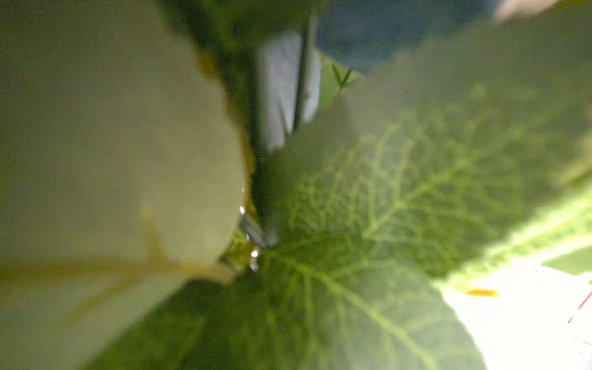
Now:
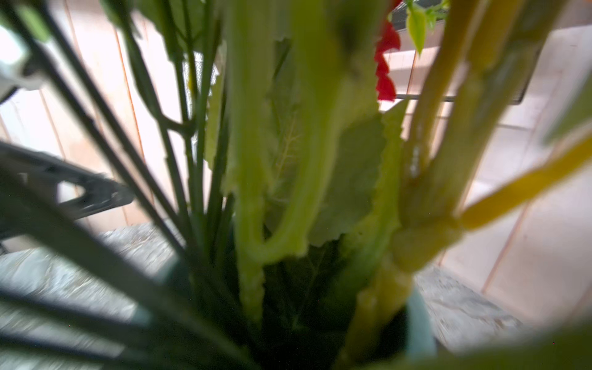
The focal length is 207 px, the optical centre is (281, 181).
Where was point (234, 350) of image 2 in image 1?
moved
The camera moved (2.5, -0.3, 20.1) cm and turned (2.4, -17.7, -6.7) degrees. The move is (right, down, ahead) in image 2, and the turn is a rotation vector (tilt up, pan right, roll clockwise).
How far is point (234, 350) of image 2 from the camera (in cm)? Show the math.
In image 1: it moved, so can't triangulate
Depth by eye ≈ 6.4 cm
